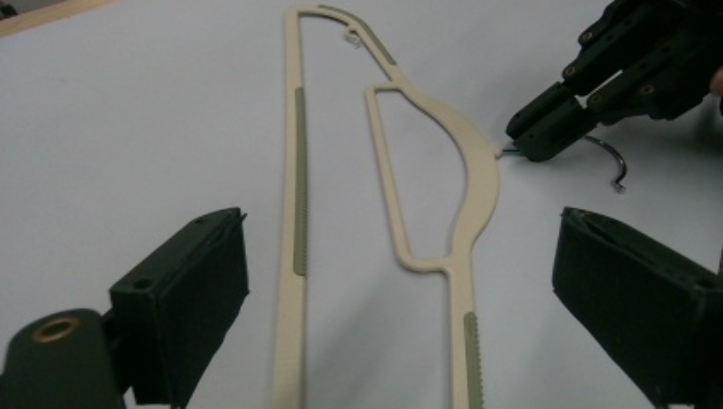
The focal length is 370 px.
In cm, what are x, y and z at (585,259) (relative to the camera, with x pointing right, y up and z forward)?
(4.9, -1.2, 8.1)

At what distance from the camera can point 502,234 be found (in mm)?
190

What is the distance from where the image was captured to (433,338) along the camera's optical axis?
154 mm

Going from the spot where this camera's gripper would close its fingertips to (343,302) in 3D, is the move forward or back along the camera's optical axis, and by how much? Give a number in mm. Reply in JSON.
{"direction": "forward", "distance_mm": 50}

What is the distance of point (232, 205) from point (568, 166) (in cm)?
19.7

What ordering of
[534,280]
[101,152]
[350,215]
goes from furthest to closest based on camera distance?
[101,152] > [350,215] > [534,280]

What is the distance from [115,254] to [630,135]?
310 mm

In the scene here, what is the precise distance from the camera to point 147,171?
21.1cm

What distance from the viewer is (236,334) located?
0.501 feet

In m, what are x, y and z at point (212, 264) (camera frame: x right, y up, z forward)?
(-0.032, -0.013, 0.078)

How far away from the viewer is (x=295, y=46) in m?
0.302

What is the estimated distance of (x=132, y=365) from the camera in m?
0.064

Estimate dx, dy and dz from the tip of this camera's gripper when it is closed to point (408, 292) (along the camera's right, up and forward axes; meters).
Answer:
(0.011, -0.032, 0.054)

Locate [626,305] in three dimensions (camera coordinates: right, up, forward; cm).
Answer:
(5.2, -2.0, 7.2)

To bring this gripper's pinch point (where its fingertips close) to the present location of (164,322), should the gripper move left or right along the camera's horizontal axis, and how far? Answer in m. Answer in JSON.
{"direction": "left", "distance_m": 0.043}

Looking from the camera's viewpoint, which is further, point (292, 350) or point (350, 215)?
point (350, 215)

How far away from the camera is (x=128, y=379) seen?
64 mm

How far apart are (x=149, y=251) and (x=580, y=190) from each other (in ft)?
0.761

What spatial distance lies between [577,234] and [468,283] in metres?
0.090

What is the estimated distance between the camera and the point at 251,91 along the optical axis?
0.864 feet

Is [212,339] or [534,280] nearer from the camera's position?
[212,339]

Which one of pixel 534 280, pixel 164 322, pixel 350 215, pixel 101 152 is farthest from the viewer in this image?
pixel 101 152

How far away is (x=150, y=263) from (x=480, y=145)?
0.664ft

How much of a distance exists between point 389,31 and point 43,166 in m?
0.272

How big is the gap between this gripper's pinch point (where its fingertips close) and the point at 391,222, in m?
0.078

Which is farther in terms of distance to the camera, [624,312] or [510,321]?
[510,321]

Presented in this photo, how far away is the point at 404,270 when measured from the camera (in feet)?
0.572
